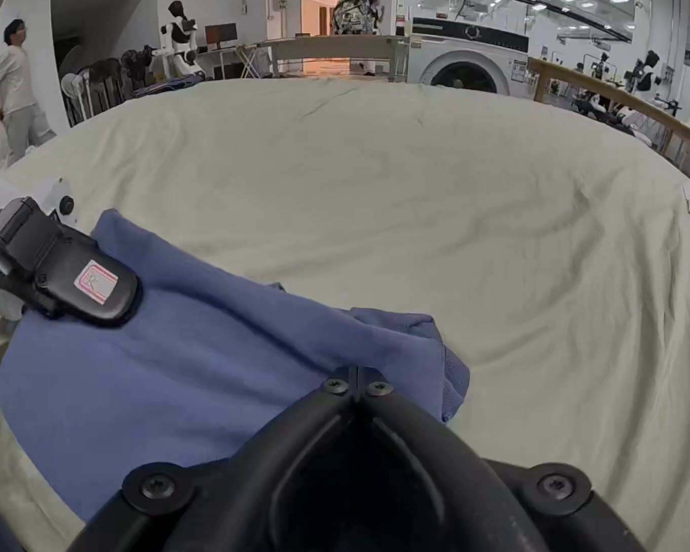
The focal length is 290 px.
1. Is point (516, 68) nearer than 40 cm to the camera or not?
No.
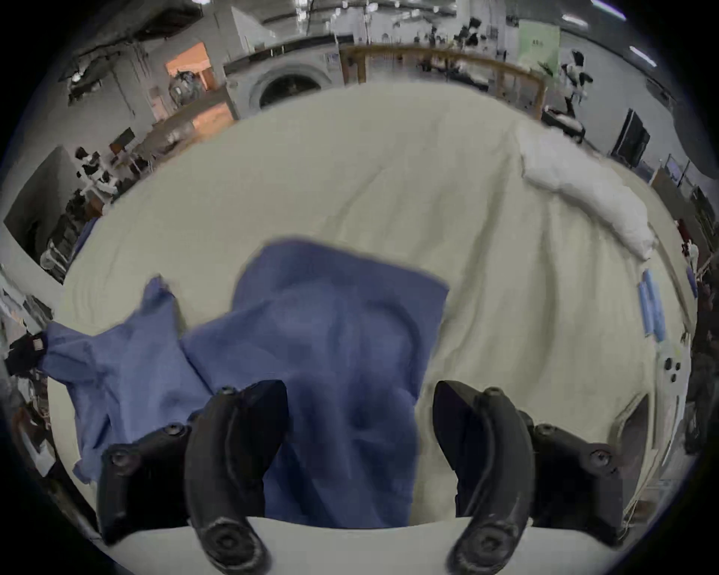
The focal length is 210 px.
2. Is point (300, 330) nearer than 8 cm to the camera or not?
No.
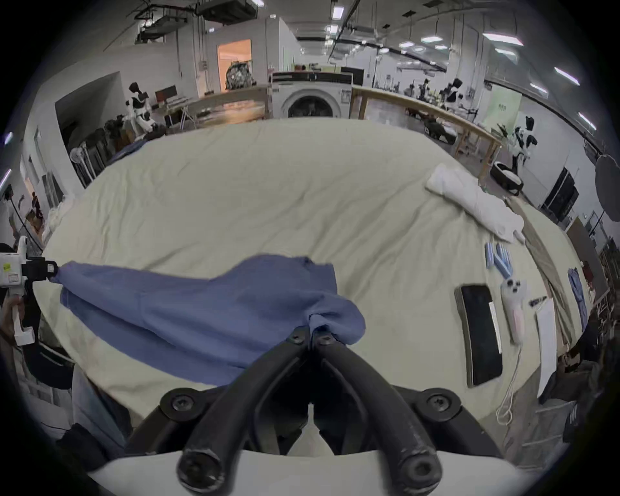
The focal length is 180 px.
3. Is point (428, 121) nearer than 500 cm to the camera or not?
Yes.
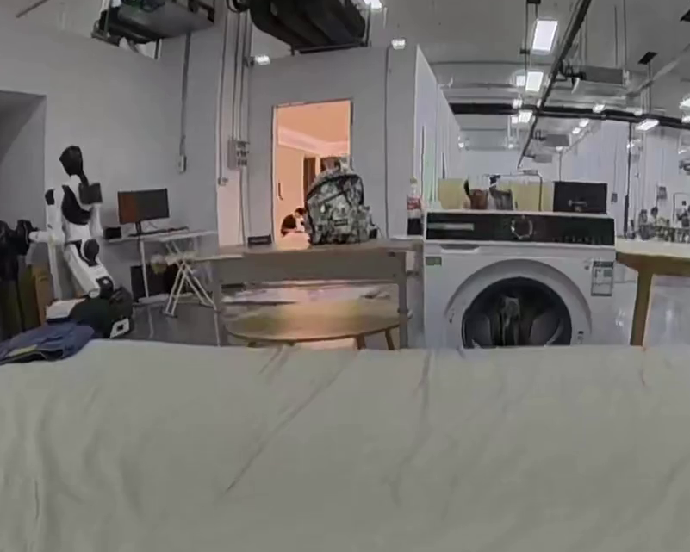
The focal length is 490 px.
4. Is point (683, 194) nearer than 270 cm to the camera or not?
No.
